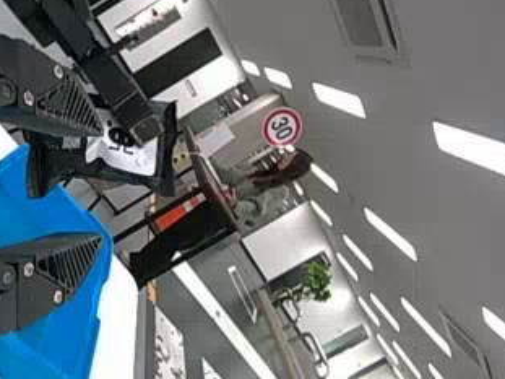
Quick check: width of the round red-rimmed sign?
1.4 feet.
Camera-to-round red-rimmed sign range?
13.1 feet.
